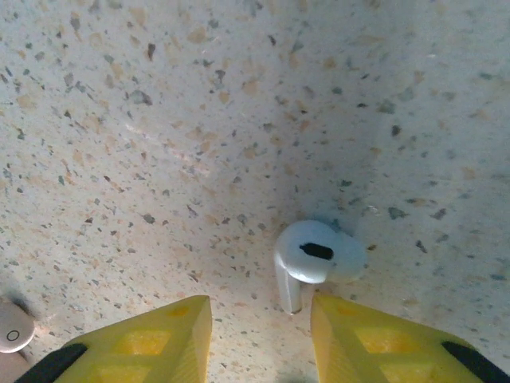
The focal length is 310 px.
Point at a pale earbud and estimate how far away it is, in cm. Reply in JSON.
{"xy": [17, 325], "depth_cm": 12.9}
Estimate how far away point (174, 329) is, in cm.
6.9
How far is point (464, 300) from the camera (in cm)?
8.4
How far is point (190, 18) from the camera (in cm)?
6.9
